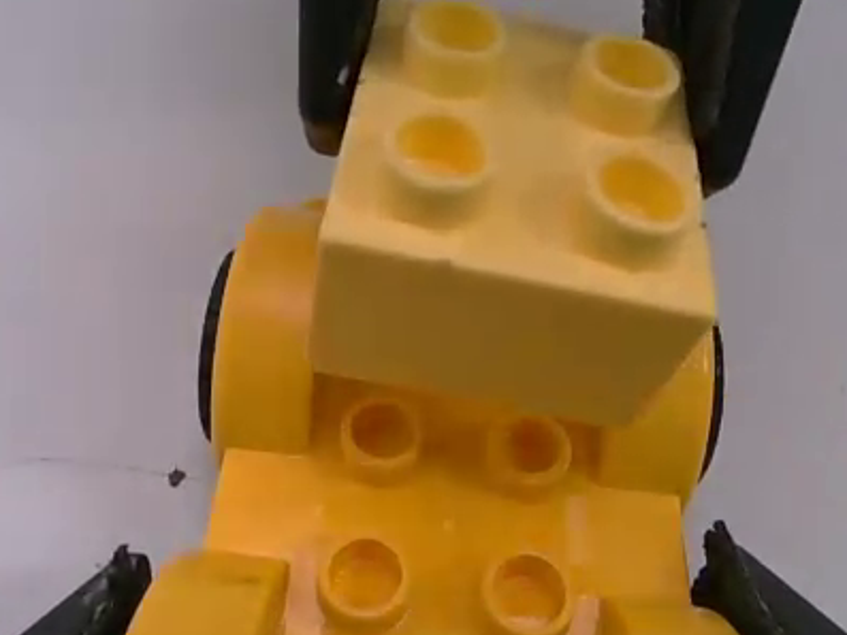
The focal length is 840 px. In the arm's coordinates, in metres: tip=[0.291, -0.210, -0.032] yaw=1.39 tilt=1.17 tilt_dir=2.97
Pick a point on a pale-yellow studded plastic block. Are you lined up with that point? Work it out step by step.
Pale-yellow studded plastic block: pixel (510, 316)
Spot straight below the gripper: (404, 601)
Error right in the picture ≈ 0.010 m
Error up in the picture ≈ 0.009 m
Picture right, in the arm's axes = (cos(yaw), sin(yaw)) = (cos(1.39), sin(1.39)) = (0.180, 0.984)
Picture up, in the arm's axes = (-sin(yaw), cos(yaw)) = (-0.984, 0.180)
Move = error right × picture right + error up × picture up = 0.010 × (0.180, 0.984) + 0.009 × (-0.984, 0.180) = (-0.007, 0.011) m
Goal = tip + move = (0.291, -0.210) + (-0.007, 0.011) = (0.284, -0.199) m
Length of the move = √((-0.007)² + 0.011²) = 0.013 m
Lined up (within 0.02 m)? 0.013 < 0.02, so yes
